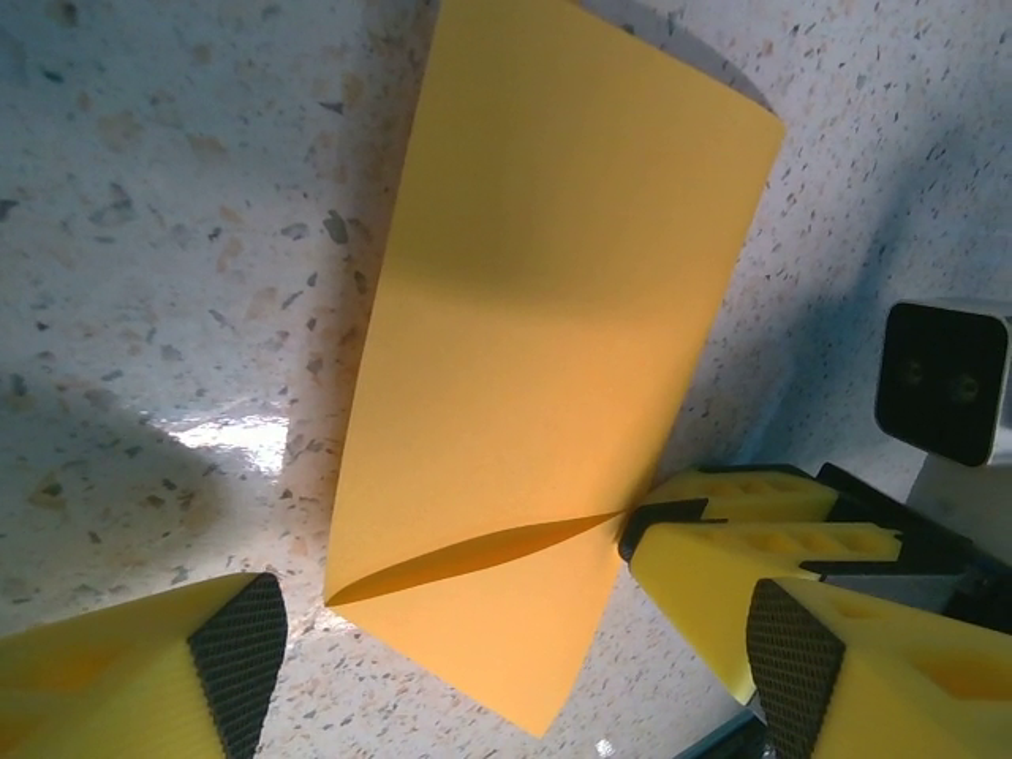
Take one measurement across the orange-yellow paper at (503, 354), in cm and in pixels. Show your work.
Actual span ≈ 12.7 cm
Edge pixels: (393, 646), (626, 34)
Span in pixels = √((626 - 393)² + (646 - 34)²) = 655 px
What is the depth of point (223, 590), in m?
0.082
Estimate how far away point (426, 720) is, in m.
0.167
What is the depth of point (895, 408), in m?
0.186
